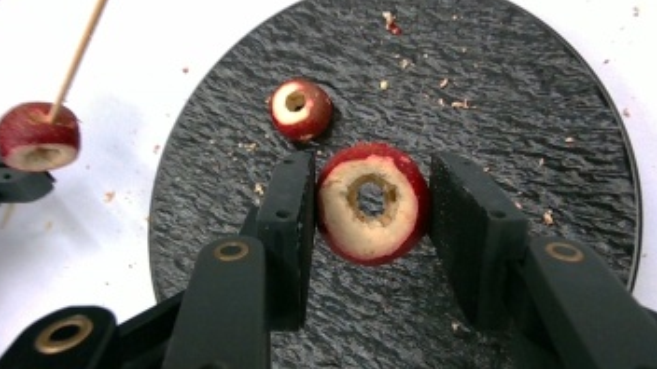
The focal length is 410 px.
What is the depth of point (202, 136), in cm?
21.4
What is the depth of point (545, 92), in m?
0.162
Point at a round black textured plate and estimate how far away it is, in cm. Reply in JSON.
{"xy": [495, 95], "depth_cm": 17.2}
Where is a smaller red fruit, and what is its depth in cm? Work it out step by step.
Position in the image: (299, 105)
Opposite edges: (288, 83), (314, 136)
Size in the image = √((314 - 288)² + (136 - 83)²) = 59 px
Actual size ≈ 2.8 cm
Depth = focal length × actual size / size in the image = 410 × 2.8 / 59 = 19.5 cm
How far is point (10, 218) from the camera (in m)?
0.274
